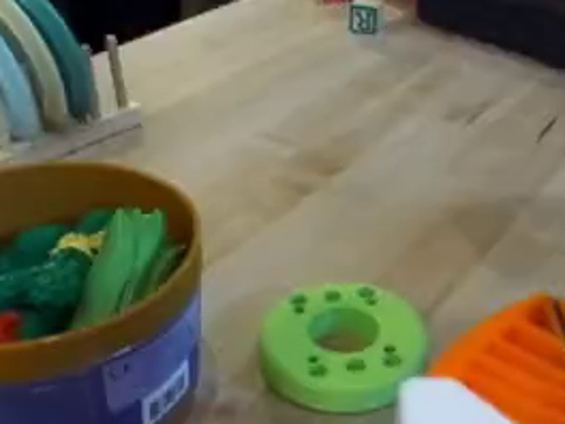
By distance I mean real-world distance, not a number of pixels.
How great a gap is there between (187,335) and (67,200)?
109mm

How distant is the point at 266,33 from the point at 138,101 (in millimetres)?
203

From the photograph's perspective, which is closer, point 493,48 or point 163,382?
point 163,382

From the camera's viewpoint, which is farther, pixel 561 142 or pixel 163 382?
pixel 561 142

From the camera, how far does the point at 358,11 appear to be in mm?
843

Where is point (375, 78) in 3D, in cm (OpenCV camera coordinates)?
(9.0, -12.7, 75.1)

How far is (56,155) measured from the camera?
2.001ft

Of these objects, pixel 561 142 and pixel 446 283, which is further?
pixel 561 142

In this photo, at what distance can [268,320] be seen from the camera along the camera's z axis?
0.417 meters

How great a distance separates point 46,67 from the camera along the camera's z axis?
1.876ft

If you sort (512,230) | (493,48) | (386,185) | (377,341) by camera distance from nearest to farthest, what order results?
(377,341), (512,230), (386,185), (493,48)

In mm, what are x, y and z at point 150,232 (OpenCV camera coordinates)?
(-58, 10, 355)

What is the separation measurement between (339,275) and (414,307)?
0.054 meters

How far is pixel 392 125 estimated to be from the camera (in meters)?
0.665

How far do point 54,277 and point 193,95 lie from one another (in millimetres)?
403

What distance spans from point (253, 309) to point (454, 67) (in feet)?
1.380

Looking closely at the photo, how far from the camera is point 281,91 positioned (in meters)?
0.725

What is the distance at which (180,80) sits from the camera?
0.742 m

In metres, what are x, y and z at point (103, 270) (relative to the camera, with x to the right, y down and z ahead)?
(-0.075, 0.025, 0.338)

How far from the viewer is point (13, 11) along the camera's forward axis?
1.863 feet

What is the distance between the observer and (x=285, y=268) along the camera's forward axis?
49.1 cm

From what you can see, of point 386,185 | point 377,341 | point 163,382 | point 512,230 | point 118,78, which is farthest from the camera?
point 118,78

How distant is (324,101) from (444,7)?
0.234 m
